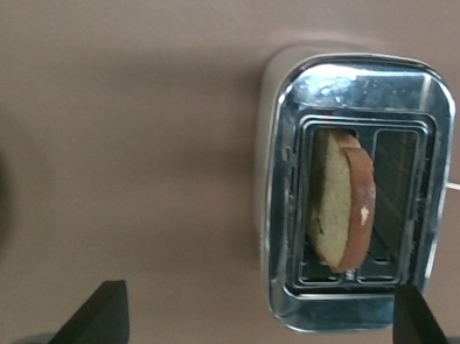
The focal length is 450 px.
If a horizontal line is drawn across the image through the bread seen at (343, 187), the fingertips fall below it.
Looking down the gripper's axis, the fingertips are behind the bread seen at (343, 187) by 18 cm.
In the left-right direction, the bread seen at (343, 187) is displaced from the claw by 5 cm to the right.
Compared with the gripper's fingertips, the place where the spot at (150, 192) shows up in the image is higher.
